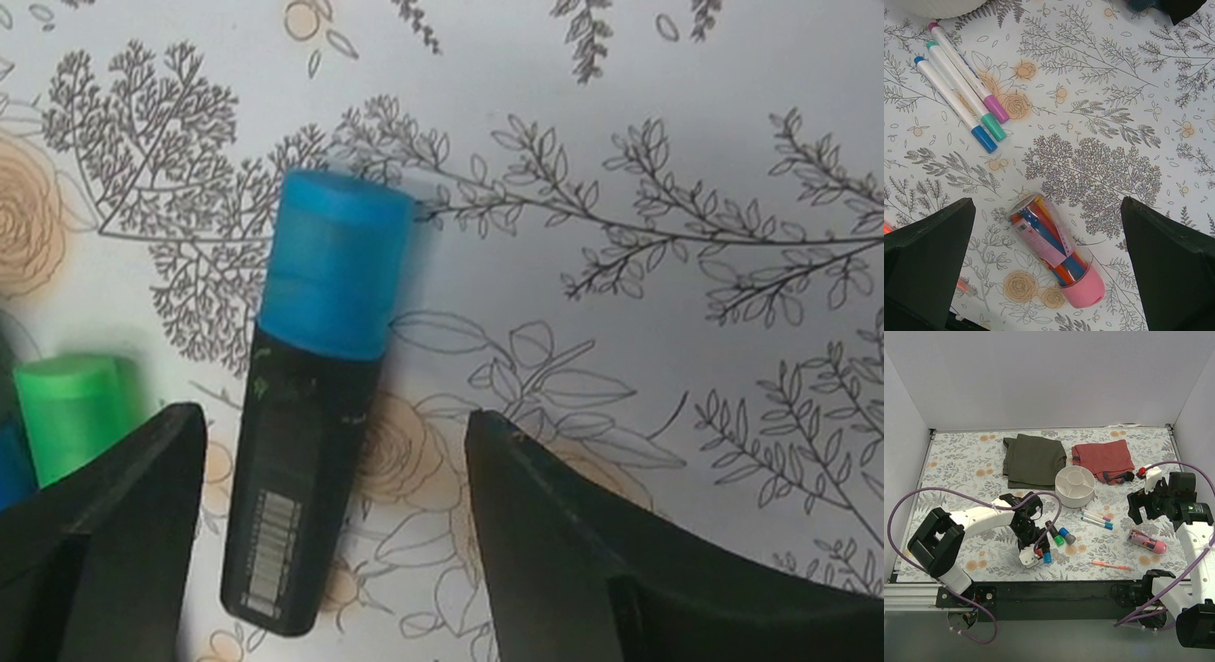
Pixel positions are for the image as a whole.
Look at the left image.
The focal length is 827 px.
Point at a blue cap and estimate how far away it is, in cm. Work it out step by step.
Location: (337, 267)
Opposite edges: (317, 353), (353, 179)
Apparent size = √((353 − 317)² + (353 − 179)²) = 178 px
Real size ≈ 3.4 cm
Depth = focal length × real size / apparent size = 827 × 3.4 / 178 = 15.8 cm
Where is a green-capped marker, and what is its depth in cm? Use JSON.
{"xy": [76, 416], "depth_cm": 18.6}
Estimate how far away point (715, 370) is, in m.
0.153
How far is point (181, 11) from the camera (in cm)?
16.9
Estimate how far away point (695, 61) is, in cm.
14.1
